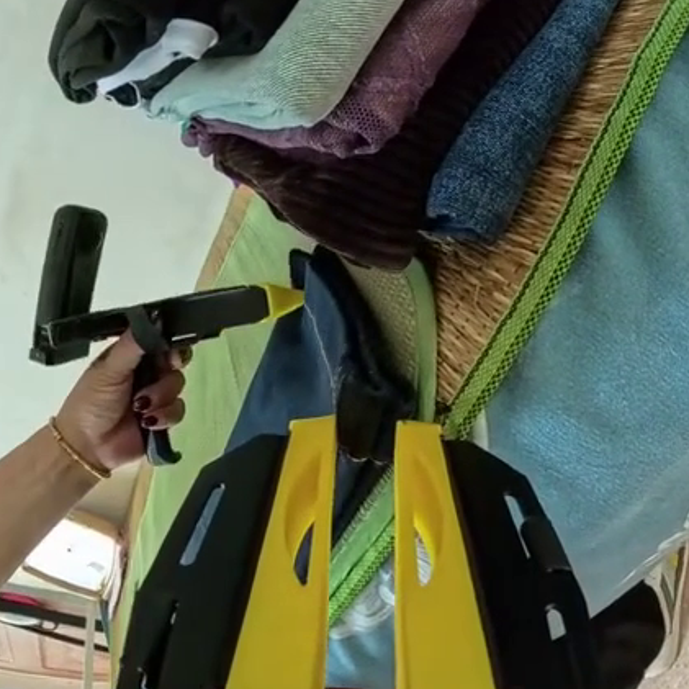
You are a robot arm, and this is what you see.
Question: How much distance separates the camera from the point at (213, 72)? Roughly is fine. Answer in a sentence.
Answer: Along the camera's viewing axis, the point at (213, 72) is 0.21 metres out.

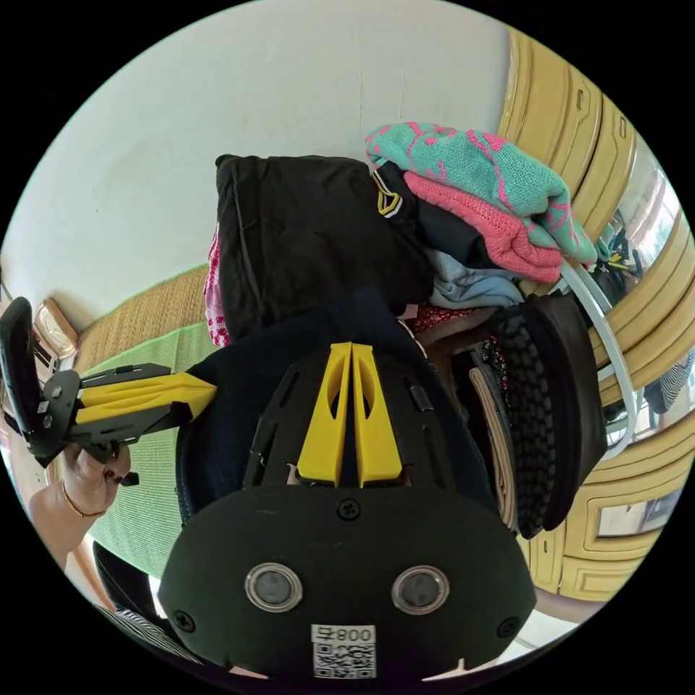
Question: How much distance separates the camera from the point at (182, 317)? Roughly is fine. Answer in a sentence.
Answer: Along the camera's viewing axis, the point at (182, 317) is 0.57 metres out.

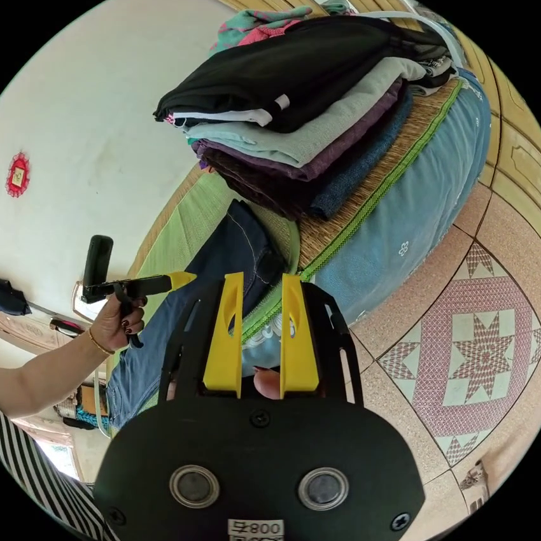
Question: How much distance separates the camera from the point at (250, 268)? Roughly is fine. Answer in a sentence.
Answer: Along the camera's viewing axis, the point at (250, 268) is 0.28 metres out.

